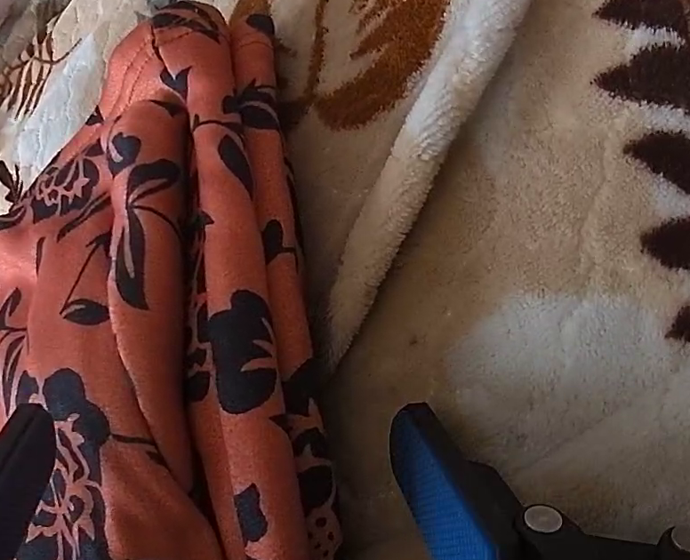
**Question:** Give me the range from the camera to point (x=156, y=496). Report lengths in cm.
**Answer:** 10.8

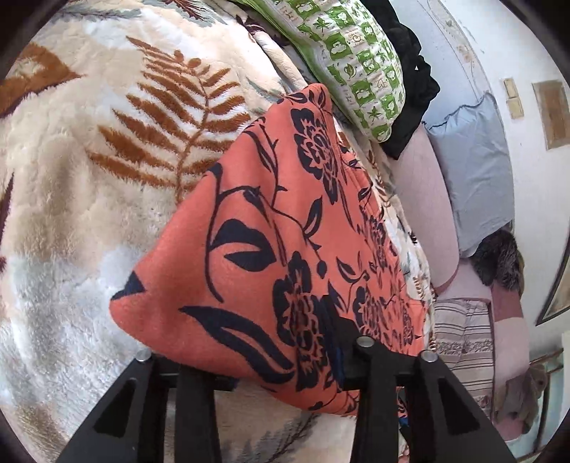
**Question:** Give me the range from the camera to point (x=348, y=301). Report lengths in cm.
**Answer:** 16.0

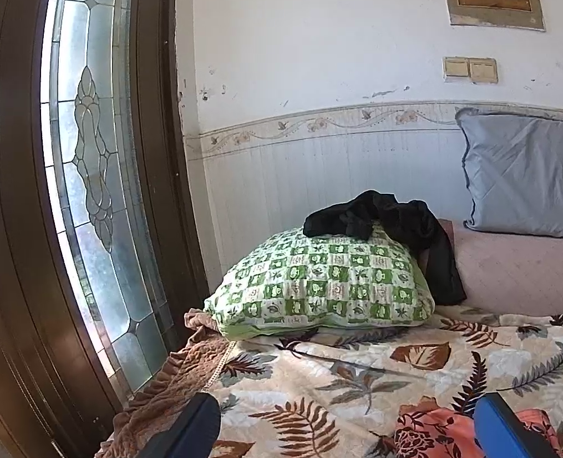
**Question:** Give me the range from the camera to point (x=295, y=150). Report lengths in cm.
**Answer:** 118.7

